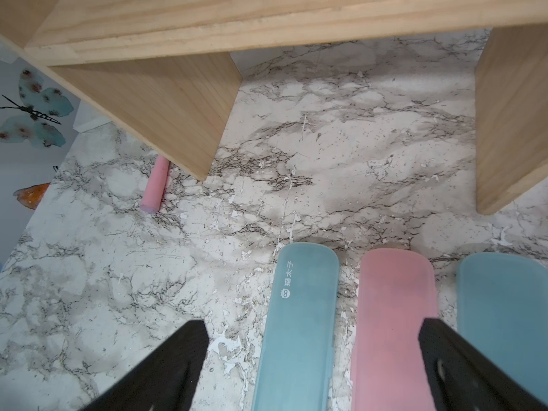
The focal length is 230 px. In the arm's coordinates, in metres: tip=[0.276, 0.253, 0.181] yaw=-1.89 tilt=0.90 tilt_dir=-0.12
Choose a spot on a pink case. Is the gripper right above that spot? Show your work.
Pink case: at (397, 298)
Going straight down, the gripper lands at: (345, 321)
Offset right in the image ≈ 0.055 m
Offset up in the image ≈ 0.020 m
Image right, in the arm's axes = (cos(yaw), sin(yaw)) = (cos(-1.89), sin(-1.89)) = (-0.314, -0.949)
Image up, in the arm's axes = (-sin(yaw), cos(yaw)) = (0.949, -0.314)
Move = offset right · image right + offset up · image up = 0.055 · (-0.314, -0.949) + 0.020 · (0.949, -0.314) = (0.002, -0.058) m
Goal = tip + move = (0.276, 0.253) + (0.002, -0.058) = (0.278, 0.195) m
Distance to move = √(0.002² + (-0.058)²) = 0.058 m
Lined up (within 0.02 m)? 0.058 ≥ 0.02, so no
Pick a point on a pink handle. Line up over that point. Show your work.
Pink handle: at (150, 204)
Going straight down, the gripper lands at: (345, 321)
Offset right in the image ≈ -0.285 m
Offset up in the image ≈ 0.147 m
Image right, in the arm's axes = (cos(yaw), sin(yaw)) = (cos(-1.89), sin(-1.89)) = (-0.314, -0.949)
Image up, in the arm's axes = (-sin(yaw), cos(yaw)) = (0.949, -0.314)
Move = offset right · image right + offset up · image up = -0.285 · (-0.314, -0.949) + 0.147 · (0.949, -0.314) = (0.229, 0.224) m
Goal = tip + move = (0.276, 0.253) + (0.229, 0.224) = (0.505, 0.477) m
Distance to move = √(0.229² + 0.224²) = 0.320 m
Already lined up (within 0.02 m)? 0.320 ≥ 0.02, so no
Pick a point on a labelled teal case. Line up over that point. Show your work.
Labelled teal case: at (294, 373)
Going straight down, the gripper lands at: (345, 321)
Offset right in the image ≈ -0.054 m
Offset up in the image ≈ -0.045 m
Image right, in the arm's axes = (cos(yaw), sin(yaw)) = (cos(-1.89), sin(-1.89)) = (-0.314, -0.949)
Image up, in the arm's axes = (-sin(yaw), cos(yaw)) = (0.949, -0.314)
Move = offset right · image right + offset up · image up = -0.054 · (-0.314, -0.949) + (-0.045) · (0.949, -0.314) = (-0.026, 0.065) m
Goal = tip + move = (0.276, 0.253) + (-0.026, 0.065) = (0.250, 0.318) m
Distance to move = √((-0.026)² + 0.065²) = 0.070 m
Already lined up (within 0.02 m)? 0.070 ≥ 0.02, so no
